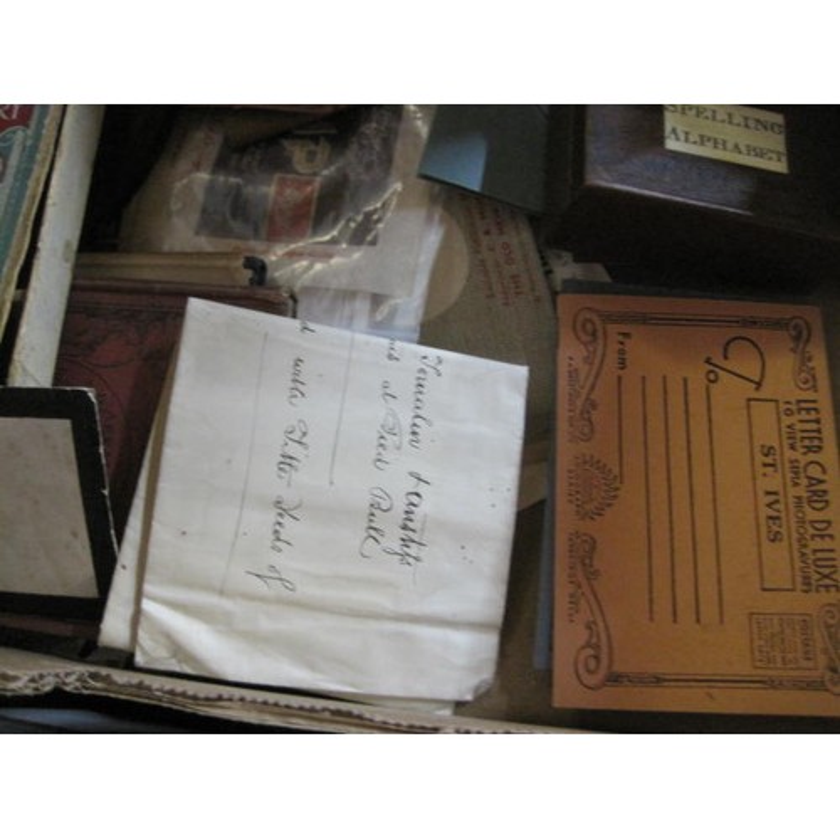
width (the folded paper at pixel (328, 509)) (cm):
13.8
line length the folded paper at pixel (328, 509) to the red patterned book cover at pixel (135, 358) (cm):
9.5
